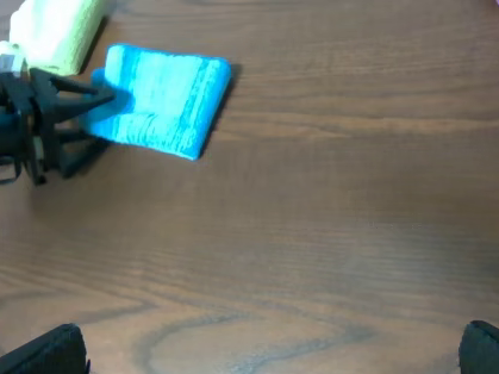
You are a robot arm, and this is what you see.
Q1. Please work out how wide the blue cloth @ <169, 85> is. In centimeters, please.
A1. I'd put it at 10.9 cm.

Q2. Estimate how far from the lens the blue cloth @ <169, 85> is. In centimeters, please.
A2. Roughly 42.4 cm from the viewpoint.

